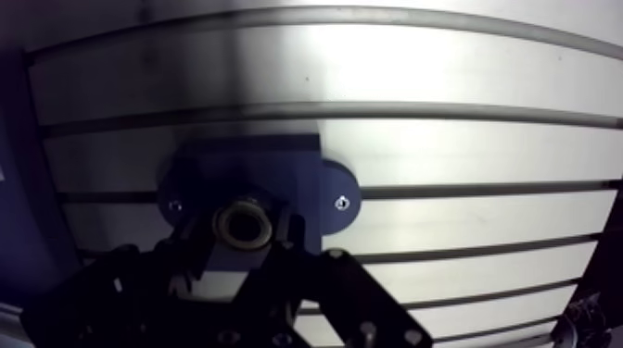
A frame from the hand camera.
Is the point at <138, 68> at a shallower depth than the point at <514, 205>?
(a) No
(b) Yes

b

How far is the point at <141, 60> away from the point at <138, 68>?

0.005m

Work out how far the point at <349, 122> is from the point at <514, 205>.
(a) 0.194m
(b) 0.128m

b

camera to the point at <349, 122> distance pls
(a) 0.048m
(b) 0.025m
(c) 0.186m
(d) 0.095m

c

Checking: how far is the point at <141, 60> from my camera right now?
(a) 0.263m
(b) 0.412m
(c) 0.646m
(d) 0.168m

d

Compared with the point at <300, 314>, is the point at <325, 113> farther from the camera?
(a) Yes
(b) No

b

